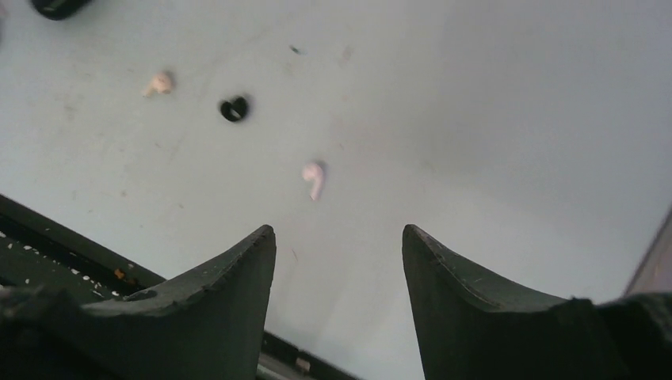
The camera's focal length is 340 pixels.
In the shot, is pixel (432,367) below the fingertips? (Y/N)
Y.
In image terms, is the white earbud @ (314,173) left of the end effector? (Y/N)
Y.
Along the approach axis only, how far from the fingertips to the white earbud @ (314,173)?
About 5.1 inches along the axis.
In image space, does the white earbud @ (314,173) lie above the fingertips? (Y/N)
Y.
